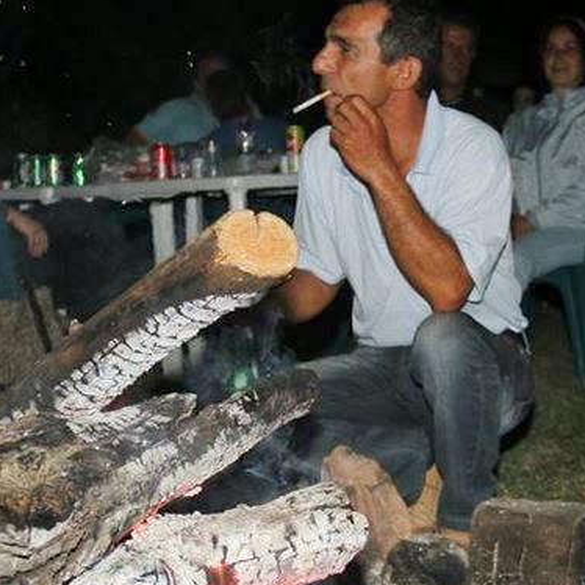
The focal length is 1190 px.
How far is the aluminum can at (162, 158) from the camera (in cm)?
635.9
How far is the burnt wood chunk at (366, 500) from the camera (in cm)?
340.2
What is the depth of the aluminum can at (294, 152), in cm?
610.5
